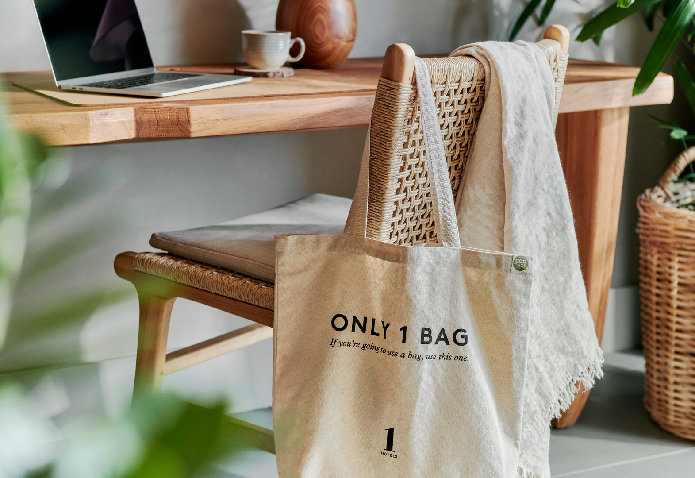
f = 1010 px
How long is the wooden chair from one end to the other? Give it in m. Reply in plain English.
0.86m or so.

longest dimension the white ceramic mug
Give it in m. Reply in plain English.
It measures roughly 0.12m.

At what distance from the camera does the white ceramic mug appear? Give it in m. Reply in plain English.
1.94m or so.

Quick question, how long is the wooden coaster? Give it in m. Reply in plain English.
Maybe 0.12m.

